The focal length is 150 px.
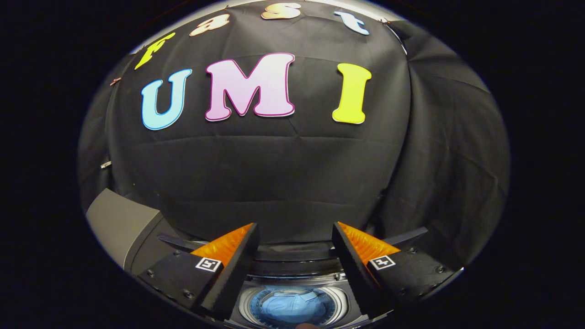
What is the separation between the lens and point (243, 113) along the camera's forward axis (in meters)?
0.497

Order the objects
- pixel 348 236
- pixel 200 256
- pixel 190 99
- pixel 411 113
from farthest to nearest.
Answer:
pixel 411 113
pixel 190 99
pixel 348 236
pixel 200 256

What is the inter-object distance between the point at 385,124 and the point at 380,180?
0.324 meters

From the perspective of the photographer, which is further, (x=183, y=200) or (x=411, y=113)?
(x=183, y=200)

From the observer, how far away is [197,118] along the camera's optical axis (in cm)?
47.8

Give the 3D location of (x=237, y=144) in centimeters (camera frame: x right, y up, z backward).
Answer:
(-23.3, 10.2, -54.7)

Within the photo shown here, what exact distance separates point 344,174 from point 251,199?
0.447 m

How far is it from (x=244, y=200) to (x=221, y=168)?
8.18 inches

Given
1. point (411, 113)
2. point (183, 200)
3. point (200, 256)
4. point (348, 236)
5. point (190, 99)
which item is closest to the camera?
point (200, 256)

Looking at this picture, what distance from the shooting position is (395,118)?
0.537 m

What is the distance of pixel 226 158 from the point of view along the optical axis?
56.6cm

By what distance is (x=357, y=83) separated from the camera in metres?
0.470

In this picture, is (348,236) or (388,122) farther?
(388,122)

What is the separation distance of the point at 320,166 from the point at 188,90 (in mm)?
711

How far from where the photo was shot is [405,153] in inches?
23.09

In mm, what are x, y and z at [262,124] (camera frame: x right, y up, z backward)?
(-130, 182, -524)

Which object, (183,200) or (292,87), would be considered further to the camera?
(183,200)

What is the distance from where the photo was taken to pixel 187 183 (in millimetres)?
588

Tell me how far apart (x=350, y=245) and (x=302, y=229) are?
73.4cm

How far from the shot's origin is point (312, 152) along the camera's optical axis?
1.923ft

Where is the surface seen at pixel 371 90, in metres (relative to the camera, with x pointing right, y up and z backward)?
(0.321, 0.375, -0.485)

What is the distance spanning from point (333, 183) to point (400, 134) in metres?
0.438

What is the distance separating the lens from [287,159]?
23.23 inches
